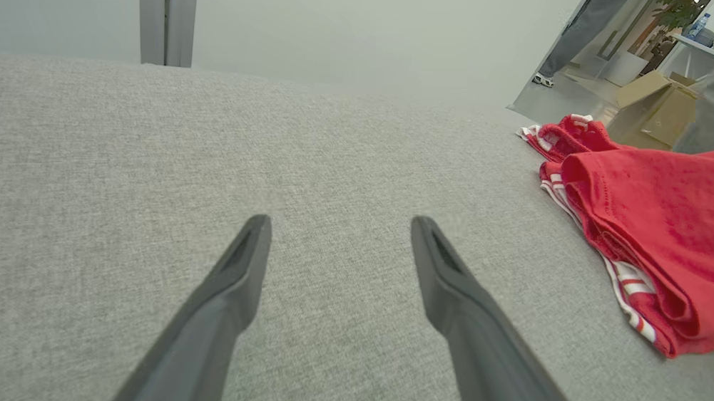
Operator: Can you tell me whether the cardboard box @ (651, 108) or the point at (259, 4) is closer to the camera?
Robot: the point at (259, 4)
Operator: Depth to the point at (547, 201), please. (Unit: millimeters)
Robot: approx. 314 mm
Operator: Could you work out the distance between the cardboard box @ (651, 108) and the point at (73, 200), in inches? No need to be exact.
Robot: approx. 92 in
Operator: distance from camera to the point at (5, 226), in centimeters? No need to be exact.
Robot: approx. 12 cm
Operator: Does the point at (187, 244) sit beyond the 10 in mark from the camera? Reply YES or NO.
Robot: NO
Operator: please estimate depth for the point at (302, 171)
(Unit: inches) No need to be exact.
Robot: approx. 8 in
